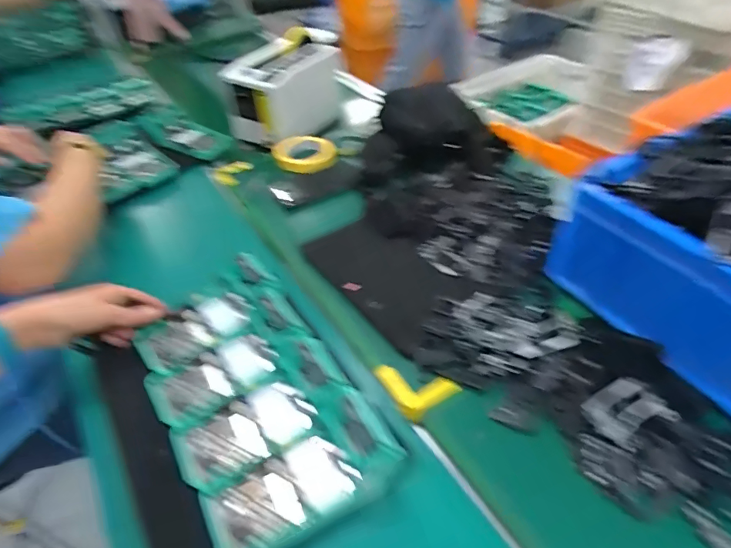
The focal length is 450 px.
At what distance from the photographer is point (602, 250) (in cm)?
55.0

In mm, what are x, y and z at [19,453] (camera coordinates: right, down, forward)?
(-537, 279, 698)

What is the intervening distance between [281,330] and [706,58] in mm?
1421

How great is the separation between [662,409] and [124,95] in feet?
3.775

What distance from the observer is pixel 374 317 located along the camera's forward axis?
0.578m

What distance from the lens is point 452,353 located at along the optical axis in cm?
52.2

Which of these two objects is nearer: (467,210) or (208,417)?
(208,417)

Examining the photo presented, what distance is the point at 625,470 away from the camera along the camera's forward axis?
426 mm

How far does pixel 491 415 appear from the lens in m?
0.477

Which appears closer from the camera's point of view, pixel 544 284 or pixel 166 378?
pixel 166 378

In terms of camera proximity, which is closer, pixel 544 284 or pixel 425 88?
pixel 544 284

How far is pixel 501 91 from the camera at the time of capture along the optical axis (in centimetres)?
214.5

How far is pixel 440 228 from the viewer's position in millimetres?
661

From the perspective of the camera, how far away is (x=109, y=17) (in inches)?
51.99

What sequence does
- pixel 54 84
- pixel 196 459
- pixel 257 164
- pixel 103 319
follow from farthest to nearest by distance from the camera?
1. pixel 54 84
2. pixel 257 164
3. pixel 103 319
4. pixel 196 459

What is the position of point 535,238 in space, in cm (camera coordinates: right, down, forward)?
(25.1, -5.2, 66.4)

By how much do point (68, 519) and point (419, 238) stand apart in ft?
3.446

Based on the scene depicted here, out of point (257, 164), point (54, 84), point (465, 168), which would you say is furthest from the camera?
point (54, 84)

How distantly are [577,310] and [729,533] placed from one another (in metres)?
0.266

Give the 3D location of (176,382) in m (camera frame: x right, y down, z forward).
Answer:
(-0.216, 0.125, 0.514)

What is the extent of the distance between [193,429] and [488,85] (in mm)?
2132

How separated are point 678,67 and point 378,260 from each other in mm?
1199

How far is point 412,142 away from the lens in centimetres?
77.9
